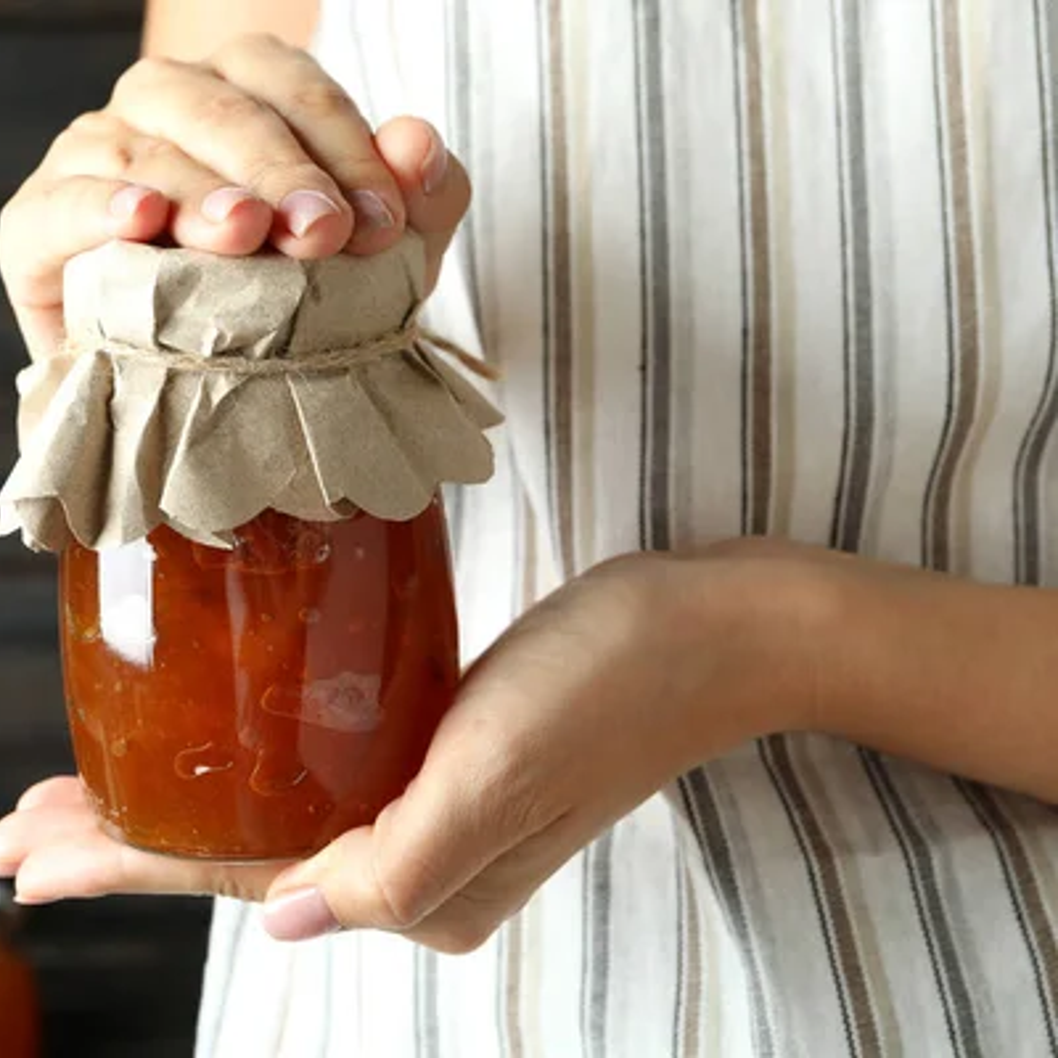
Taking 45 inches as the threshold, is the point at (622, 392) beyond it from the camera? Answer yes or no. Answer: No
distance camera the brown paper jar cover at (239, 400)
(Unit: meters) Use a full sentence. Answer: The distance from the camera to the brown paper jar cover at (239, 400) is 0.629 meters.
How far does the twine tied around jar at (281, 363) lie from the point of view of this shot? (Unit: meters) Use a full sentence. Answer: The twine tied around jar at (281, 363) is at a depth of 0.631 meters.
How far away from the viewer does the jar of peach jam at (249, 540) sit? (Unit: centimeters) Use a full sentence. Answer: The estimated depth of the jar of peach jam at (249, 540) from the camera is 65.1 centimeters.
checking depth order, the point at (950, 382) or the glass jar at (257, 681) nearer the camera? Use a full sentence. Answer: Of the point at (950, 382) and the glass jar at (257, 681), nearest the camera position is the glass jar at (257, 681).
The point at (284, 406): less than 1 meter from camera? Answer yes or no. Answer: Yes
